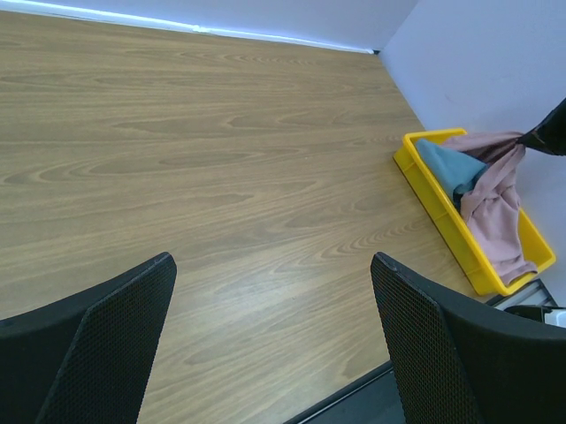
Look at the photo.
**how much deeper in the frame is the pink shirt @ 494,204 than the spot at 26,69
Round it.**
0.19 meters

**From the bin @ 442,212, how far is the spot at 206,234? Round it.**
0.48 meters

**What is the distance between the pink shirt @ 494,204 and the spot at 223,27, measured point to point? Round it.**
0.68 meters

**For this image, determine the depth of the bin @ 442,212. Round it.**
0.70 meters

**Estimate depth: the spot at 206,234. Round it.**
0.50 meters

